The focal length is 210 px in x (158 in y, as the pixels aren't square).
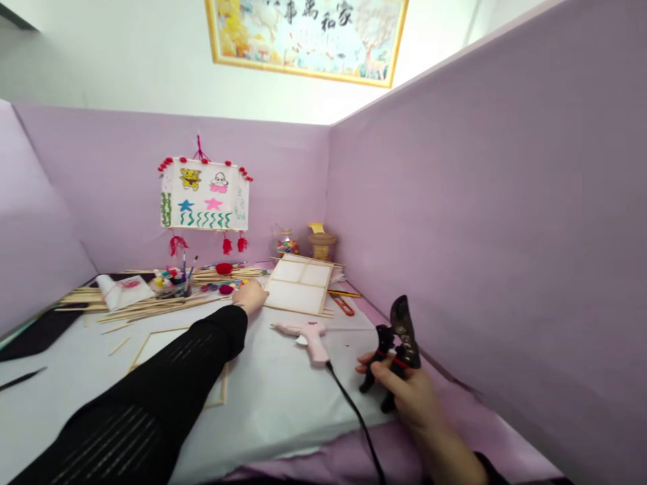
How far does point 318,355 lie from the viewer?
370 millimetres

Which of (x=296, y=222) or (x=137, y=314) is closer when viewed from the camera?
(x=137, y=314)

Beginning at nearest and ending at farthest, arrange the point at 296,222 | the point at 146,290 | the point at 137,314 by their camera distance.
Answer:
1. the point at 137,314
2. the point at 146,290
3. the point at 296,222

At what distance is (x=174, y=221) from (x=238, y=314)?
0.290m

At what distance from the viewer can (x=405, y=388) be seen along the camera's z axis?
282 millimetres

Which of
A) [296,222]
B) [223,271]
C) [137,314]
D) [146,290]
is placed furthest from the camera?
[296,222]

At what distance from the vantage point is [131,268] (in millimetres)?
632

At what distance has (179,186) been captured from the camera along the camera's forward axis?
1.349 ft

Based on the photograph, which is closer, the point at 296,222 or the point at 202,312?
the point at 202,312

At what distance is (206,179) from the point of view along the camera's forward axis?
43.0 cm

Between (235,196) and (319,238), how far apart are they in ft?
0.966

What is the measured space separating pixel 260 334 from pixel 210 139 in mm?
708

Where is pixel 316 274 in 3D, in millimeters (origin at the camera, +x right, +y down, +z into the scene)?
(-23, 122, 608)

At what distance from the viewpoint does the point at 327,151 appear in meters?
0.682

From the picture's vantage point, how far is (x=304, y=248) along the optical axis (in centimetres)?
78.0

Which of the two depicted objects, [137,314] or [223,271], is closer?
[137,314]

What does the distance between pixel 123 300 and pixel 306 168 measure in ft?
2.352

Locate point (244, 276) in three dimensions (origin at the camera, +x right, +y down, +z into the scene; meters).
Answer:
(-0.258, 0.148, 0.661)

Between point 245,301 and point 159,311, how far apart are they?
25.6cm

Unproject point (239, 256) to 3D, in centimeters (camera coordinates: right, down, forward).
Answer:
(-31.9, 7.2, 76.2)

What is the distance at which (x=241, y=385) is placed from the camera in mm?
319

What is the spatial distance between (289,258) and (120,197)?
572 mm

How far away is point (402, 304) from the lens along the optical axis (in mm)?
331
